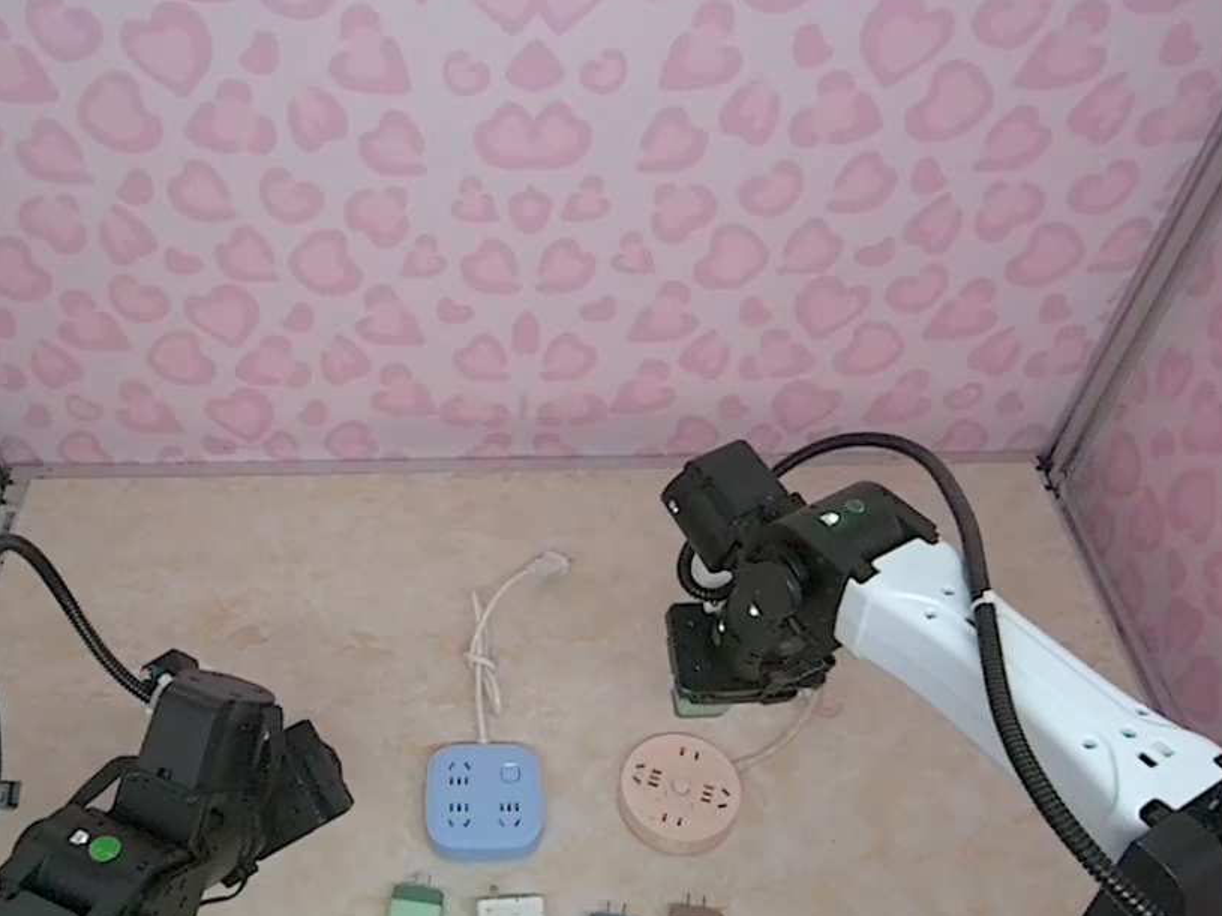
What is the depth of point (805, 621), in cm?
59.3
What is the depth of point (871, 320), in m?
1.13
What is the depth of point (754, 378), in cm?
118.7
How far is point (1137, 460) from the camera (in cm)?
114.7
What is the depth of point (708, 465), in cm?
68.8
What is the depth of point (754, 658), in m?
0.72
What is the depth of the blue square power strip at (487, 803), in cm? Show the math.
Real size ≈ 9.8 cm
Edge pixels: (487, 744), (487, 862)
Size in pixels = 862 - 744 = 118 px
Focal length ≈ 1120 px
Distance from the camera = focal length × real size / size in pixels = 1120 × 9.8 / 118 = 93.0 cm
